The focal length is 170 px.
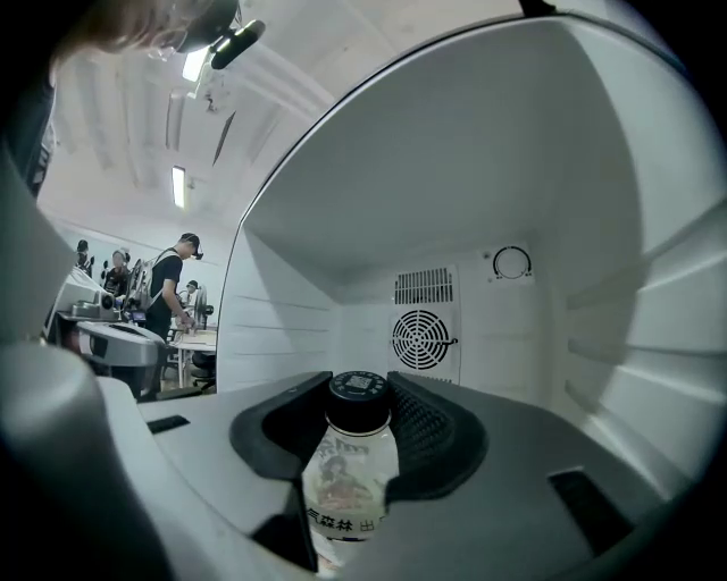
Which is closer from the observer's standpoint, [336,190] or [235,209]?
[336,190]

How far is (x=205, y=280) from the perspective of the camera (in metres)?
2.798

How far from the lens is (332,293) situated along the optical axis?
1.118 ft

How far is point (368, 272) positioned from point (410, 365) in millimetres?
176

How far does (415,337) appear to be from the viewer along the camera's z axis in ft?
0.747

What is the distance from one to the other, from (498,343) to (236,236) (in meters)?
0.381

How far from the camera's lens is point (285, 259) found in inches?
10.67

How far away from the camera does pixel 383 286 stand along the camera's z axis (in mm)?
291

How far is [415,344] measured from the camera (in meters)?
0.225

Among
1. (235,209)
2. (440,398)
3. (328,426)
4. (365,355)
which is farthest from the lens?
(235,209)

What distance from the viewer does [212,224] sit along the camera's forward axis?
3.156 meters

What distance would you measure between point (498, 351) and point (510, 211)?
0.155m

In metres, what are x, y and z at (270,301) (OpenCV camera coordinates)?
(-0.142, 0.019, 0.247)

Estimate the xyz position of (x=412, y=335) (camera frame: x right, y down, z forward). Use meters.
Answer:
(0.070, 0.065, 0.230)

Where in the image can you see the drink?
(352, 466)

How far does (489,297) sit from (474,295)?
0.73 inches

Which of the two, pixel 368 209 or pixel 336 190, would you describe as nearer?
pixel 336 190

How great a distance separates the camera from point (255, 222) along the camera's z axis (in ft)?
0.689
